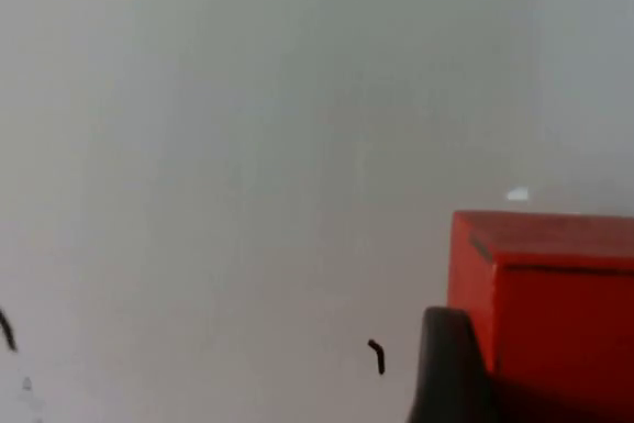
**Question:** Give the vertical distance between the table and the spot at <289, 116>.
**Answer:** 0 mm

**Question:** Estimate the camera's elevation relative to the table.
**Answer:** 165 mm

